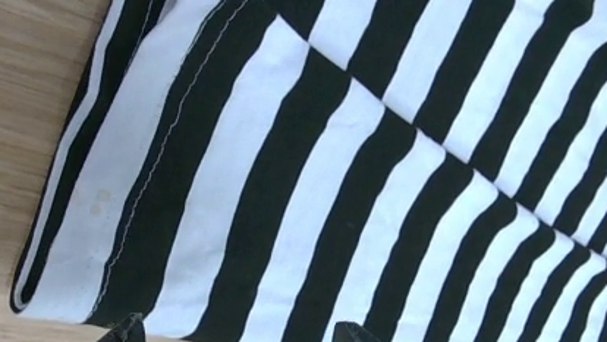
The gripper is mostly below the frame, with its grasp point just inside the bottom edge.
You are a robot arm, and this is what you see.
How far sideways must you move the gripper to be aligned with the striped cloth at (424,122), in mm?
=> 68 mm to the right
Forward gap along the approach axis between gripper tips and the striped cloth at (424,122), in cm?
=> ~10 cm
